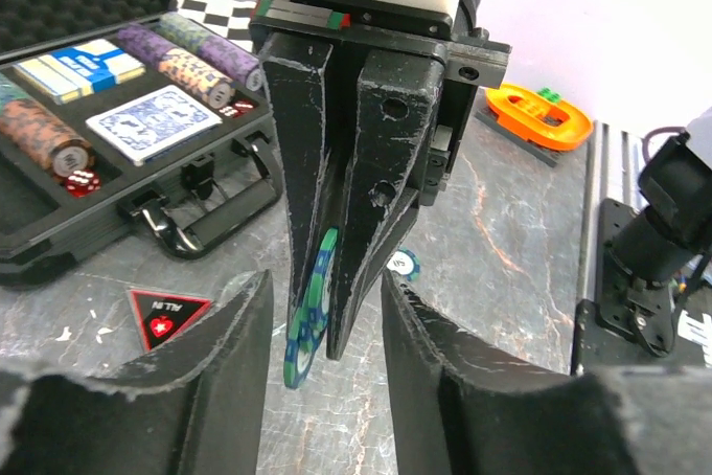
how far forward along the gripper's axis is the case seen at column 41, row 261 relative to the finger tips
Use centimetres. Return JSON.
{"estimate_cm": 9.9}
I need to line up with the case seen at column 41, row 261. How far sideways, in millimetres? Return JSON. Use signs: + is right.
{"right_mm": -200}
